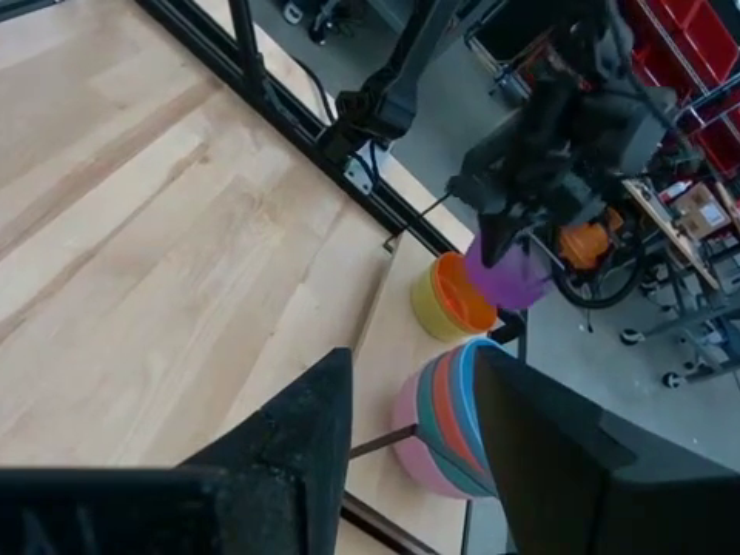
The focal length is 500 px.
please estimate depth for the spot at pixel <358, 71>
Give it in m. 2.84 metres
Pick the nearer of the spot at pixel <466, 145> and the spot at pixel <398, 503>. the spot at pixel <398, 503>
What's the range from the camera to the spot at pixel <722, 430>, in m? 3.99 metres
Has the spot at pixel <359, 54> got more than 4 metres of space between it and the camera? nope
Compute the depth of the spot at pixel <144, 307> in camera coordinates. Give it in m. 0.47 metres
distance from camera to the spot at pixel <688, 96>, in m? 3.88 metres
